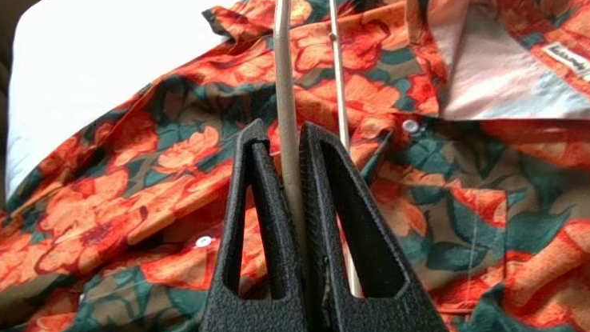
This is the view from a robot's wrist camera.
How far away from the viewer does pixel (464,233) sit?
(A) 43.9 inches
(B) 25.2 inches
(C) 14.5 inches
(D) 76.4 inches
(C) 14.5 inches
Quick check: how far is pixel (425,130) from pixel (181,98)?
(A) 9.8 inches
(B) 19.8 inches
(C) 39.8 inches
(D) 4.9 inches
(A) 9.8 inches
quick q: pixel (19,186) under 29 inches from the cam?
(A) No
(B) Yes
(B) Yes
